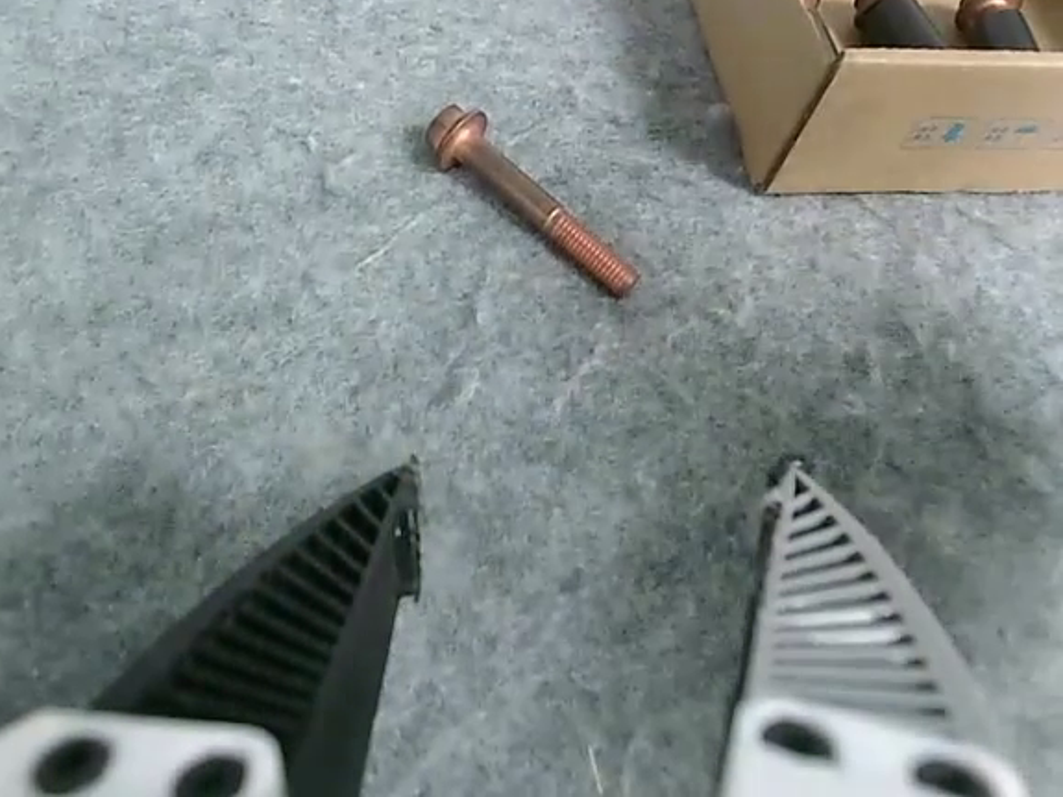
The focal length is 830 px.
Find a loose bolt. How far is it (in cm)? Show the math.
Position in the image: (531, 202)
Opposite edges: (436, 116), (617, 296)
Apparent size = sqrt((617 - 436)**2 + (296 - 116)**2) = 255 px
Physical size ~ 7.6 cm
Depth = focal length * physical size / apparent size = 830 * 7.6 / 255 = 24.7 cm
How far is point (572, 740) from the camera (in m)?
0.174
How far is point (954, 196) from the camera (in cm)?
26.4
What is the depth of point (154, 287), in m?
0.224
